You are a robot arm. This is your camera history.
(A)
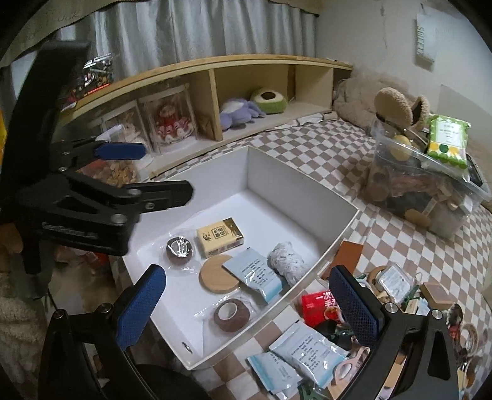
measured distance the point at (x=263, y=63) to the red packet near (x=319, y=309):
70.4 cm.
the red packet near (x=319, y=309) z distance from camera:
24.3 cm.
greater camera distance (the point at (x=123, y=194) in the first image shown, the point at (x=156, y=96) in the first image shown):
The point at (x=156, y=96) in the first image shown.
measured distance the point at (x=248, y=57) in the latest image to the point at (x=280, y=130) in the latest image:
31.6 cm.
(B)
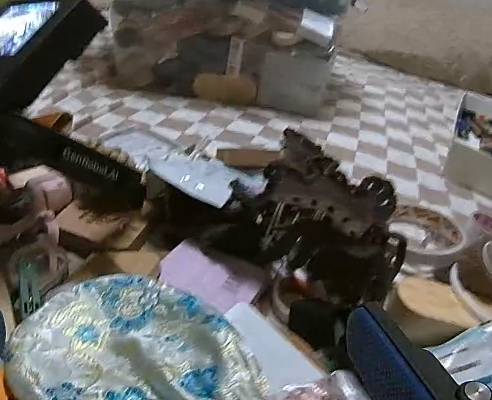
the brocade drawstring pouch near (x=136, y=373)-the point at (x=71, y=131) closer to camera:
The brocade drawstring pouch near (x=136, y=373).
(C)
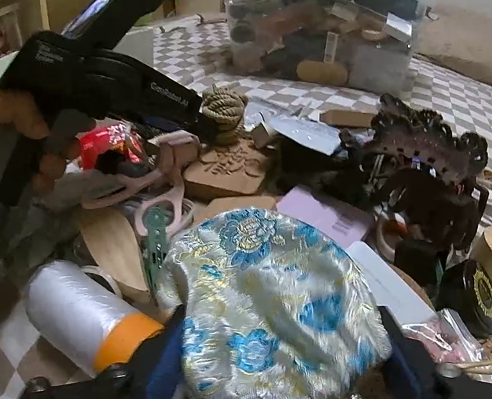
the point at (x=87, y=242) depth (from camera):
16.4 cm.
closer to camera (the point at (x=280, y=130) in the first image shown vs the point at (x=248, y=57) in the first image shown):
The point at (x=248, y=57) in the first image shown.
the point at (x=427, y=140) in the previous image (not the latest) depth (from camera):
55.1 cm.
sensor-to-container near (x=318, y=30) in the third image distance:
43.9 cm.
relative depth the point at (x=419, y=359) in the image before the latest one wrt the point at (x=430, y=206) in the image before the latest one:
-31.5 cm.
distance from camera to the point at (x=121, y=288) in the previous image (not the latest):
18.2 cm.
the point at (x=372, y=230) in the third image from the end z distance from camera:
37.7 cm.
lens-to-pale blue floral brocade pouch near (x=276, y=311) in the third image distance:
10.0 cm.
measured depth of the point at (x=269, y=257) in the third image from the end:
32.6 cm.
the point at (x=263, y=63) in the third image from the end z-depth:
54.4 cm.
